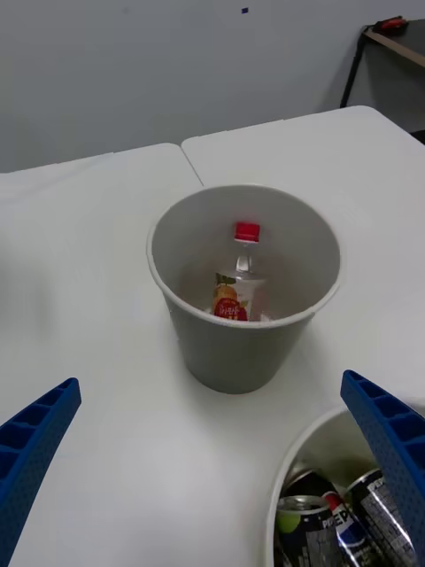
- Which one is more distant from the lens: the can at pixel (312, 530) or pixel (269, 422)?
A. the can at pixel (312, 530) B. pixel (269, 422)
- B
